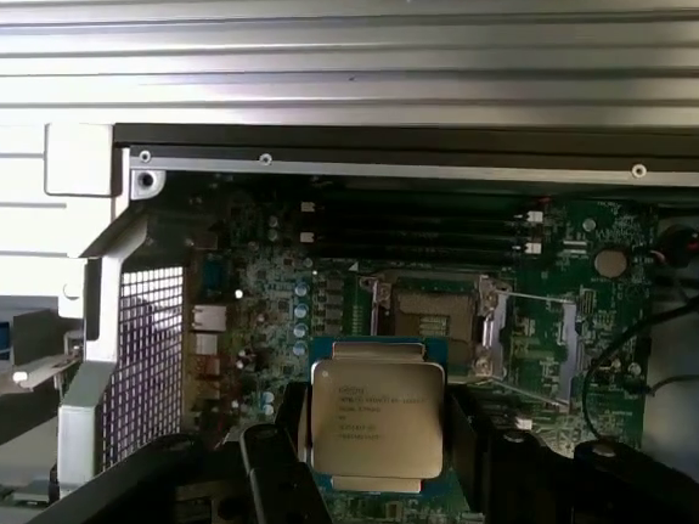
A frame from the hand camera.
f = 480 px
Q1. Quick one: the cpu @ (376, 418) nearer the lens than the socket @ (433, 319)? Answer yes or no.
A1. Yes.

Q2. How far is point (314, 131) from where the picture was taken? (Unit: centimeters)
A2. 18.4 centimeters.

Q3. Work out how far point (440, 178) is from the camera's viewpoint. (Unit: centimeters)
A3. 18.2 centimeters.

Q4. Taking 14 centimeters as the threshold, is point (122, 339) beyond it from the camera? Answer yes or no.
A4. Yes.

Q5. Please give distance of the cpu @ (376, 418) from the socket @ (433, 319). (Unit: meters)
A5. 0.196 meters.

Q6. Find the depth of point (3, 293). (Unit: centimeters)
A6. 38.3 centimeters.

